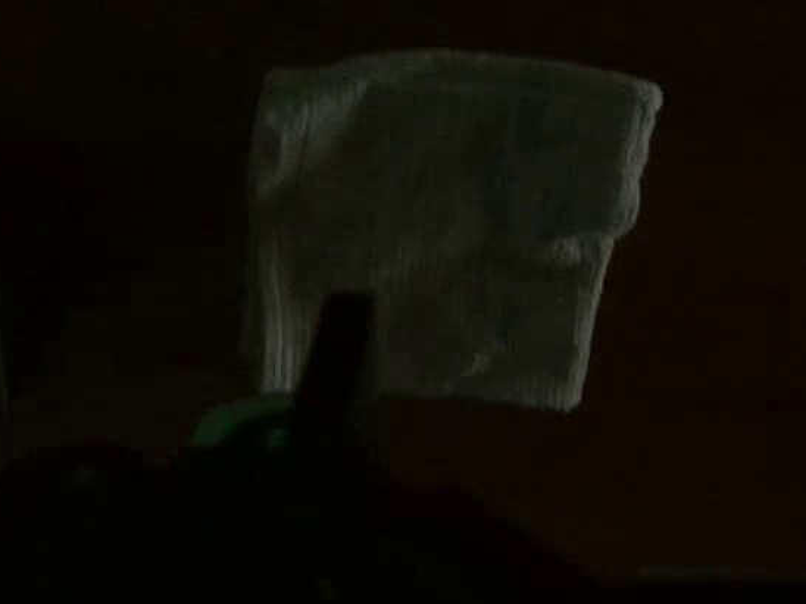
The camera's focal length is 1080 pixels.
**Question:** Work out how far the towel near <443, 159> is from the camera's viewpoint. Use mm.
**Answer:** Its depth is about 534 mm.

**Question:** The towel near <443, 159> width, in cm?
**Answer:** Roughly 18.5 cm.

